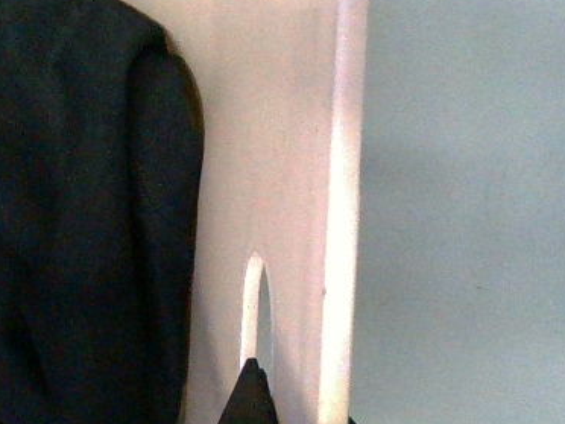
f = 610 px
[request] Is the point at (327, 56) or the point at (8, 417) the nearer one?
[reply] the point at (327, 56)
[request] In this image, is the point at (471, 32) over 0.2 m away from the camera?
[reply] yes
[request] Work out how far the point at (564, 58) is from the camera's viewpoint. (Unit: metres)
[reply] 0.355 m
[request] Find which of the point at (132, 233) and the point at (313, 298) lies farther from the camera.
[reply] the point at (132, 233)
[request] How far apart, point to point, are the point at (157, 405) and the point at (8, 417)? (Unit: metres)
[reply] 0.053 m
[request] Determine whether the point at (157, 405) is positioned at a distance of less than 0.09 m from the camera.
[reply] no
